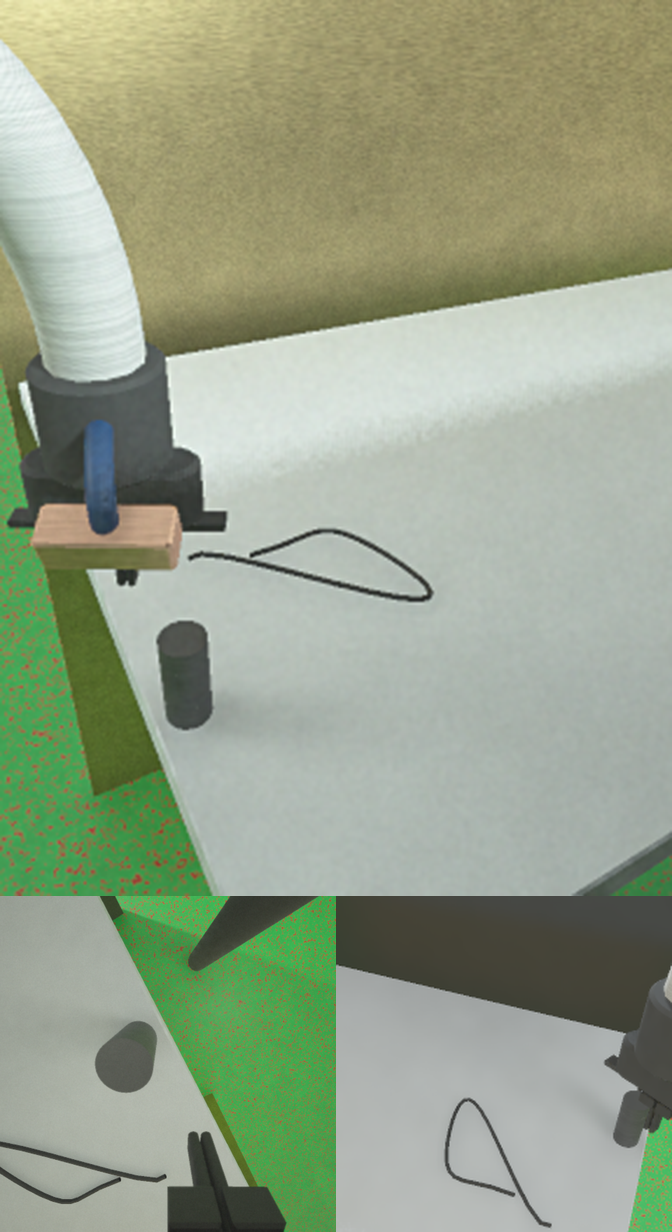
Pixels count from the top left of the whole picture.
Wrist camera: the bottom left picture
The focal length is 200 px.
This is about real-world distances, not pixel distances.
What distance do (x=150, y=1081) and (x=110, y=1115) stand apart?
0.176 ft

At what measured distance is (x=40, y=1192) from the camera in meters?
0.22

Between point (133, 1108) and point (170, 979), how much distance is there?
911 millimetres

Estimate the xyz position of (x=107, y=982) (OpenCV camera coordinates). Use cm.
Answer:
(-4.7, -6.3, 14.9)

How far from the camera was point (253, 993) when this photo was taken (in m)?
1.00

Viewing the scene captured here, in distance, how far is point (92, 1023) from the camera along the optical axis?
0.16 m

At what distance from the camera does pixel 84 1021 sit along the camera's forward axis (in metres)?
0.16

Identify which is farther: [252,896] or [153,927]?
[153,927]

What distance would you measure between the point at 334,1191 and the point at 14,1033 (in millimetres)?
2131

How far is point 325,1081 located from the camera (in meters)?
1.18

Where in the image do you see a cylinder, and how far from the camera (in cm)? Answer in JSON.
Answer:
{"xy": [127, 1058], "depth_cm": 10.1}

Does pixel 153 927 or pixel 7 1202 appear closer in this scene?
pixel 7 1202

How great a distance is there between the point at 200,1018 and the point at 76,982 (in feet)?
3.08

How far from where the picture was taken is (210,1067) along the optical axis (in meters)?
1.13

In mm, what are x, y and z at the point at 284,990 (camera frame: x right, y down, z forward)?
(580, -370, 1003)

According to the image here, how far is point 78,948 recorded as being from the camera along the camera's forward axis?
0.462ft

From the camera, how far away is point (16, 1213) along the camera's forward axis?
9.21 inches

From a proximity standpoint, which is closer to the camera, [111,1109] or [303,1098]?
[111,1109]
